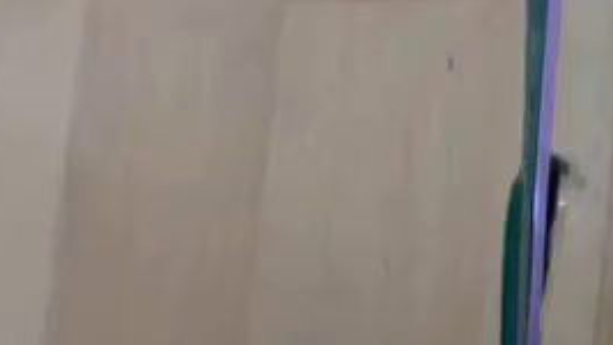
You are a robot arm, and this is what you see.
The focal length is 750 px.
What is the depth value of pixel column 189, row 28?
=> Approximately 6.6 inches.
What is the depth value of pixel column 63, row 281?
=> Approximately 6.6 inches.
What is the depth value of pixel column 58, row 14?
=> Approximately 7.1 inches.
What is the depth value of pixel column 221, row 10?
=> Approximately 6.6 inches.
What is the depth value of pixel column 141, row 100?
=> Approximately 6.7 inches.
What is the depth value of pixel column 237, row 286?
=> Approximately 6.0 inches.
